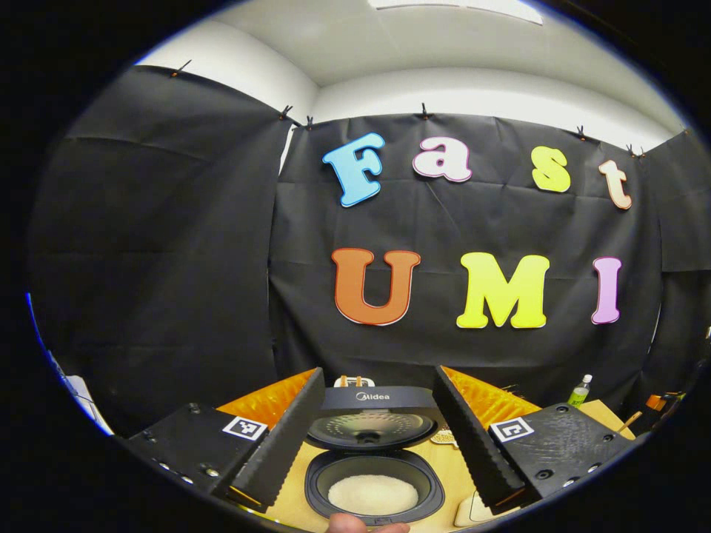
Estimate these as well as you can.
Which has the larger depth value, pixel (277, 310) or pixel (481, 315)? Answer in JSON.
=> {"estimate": "pixel (277, 310)"}
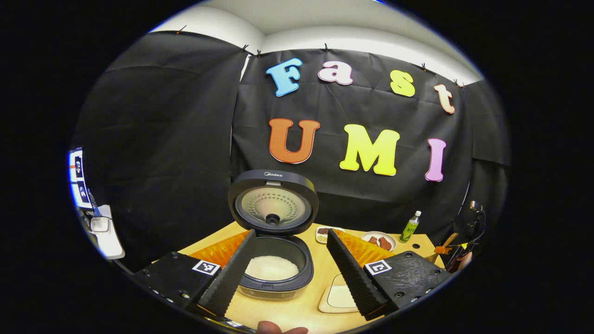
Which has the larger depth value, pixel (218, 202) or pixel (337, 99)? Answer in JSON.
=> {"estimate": "pixel (218, 202)"}
